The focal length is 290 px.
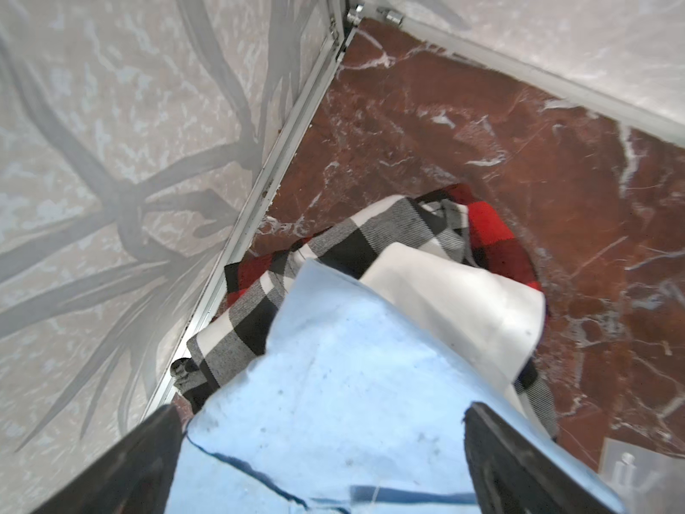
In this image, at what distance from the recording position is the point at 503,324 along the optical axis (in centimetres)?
18.0

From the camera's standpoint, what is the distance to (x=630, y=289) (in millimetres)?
286

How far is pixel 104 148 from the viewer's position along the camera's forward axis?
186 millimetres

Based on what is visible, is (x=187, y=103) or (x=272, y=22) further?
(x=272, y=22)

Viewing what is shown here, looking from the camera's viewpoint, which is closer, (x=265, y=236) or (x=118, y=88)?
(x=118, y=88)

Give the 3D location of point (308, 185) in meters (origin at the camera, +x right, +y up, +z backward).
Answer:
(-0.040, 0.076, -0.322)

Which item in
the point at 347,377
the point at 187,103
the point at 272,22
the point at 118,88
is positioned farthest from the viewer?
the point at 272,22

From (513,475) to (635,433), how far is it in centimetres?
31.8

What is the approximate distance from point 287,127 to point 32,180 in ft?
0.90

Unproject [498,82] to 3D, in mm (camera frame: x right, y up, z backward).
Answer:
(158, 168, -306)

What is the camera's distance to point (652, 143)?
289mm

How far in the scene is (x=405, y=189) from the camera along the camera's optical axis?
1.021 ft

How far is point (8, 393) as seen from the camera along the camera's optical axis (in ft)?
0.66

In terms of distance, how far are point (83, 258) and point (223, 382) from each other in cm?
14.1

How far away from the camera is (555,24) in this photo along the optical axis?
10.81 inches

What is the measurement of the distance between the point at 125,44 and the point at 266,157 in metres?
0.21

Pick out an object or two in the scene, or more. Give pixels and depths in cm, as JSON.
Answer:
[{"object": "light blue shirt", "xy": [336, 378], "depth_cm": 14.3}]

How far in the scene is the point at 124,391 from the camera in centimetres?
32.9
